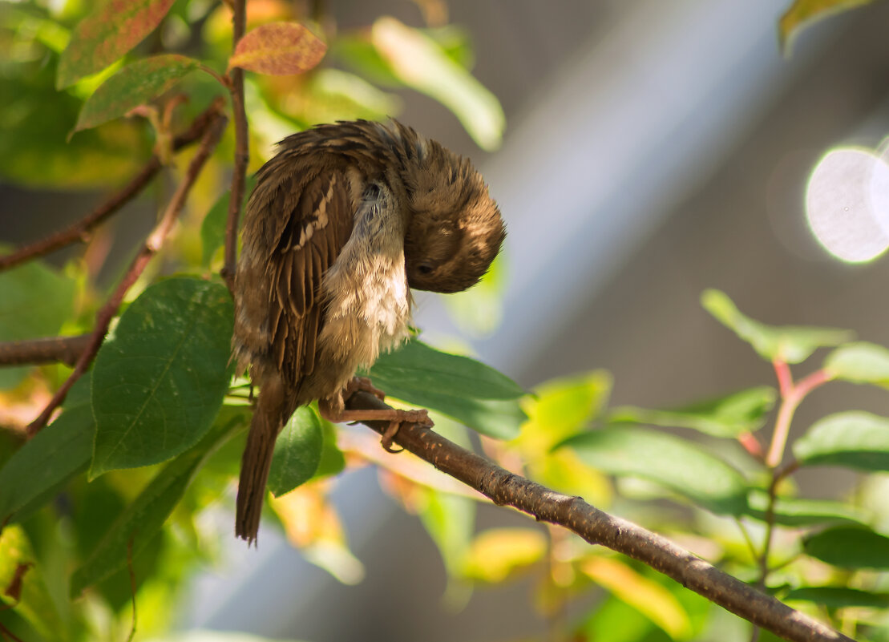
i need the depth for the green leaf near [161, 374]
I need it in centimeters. 30.7
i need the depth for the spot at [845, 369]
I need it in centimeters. 37.0
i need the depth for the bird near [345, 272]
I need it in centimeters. 35.7
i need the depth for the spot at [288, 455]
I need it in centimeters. 32.7
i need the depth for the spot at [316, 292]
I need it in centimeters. 35.6
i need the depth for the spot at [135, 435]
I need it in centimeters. 29.8
